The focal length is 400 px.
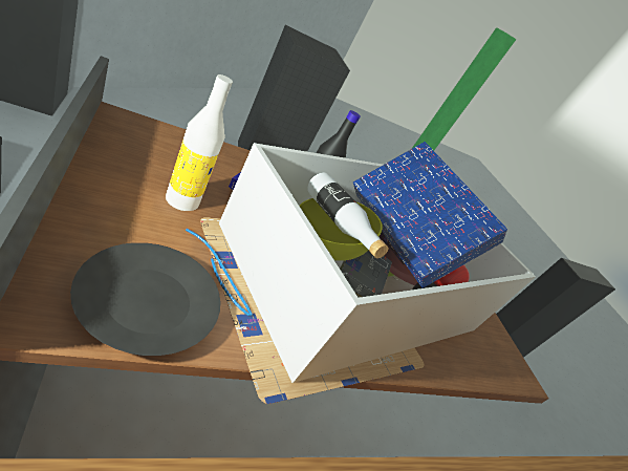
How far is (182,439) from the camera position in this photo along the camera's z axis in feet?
4.659

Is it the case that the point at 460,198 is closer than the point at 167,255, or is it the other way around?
the point at 167,255

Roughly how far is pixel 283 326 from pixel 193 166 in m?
0.377

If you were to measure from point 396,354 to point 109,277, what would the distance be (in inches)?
23.17

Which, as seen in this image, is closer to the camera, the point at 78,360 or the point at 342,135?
the point at 78,360

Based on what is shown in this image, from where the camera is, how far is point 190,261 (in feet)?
2.479

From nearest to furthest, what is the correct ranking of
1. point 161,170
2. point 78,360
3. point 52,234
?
point 78,360
point 52,234
point 161,170

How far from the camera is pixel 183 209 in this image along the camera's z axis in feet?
2.892

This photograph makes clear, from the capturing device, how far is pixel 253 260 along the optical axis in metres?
0.789

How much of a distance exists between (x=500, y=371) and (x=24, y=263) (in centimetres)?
102.9

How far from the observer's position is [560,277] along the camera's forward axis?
7.022ft

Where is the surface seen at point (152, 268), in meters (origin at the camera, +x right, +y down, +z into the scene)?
(-0.295, 0.059, 0.722)

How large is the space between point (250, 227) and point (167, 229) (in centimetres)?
17.6

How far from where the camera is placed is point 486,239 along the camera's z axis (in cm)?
77.1

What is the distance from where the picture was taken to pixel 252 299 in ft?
2.574

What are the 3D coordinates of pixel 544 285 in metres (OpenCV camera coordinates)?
(1.270, 0.277, 2.207)

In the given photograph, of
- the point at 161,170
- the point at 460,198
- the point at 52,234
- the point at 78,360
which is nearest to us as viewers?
the point at 78,360

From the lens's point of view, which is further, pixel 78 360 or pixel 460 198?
pixel 460 198

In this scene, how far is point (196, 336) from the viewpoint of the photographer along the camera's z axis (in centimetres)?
64.7

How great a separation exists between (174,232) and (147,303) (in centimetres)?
19.8

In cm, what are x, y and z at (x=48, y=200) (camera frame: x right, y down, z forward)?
(-48.0, -6.3, 71.3)

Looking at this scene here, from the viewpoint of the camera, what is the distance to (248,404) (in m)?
1.630

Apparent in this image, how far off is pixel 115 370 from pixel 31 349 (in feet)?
3.517
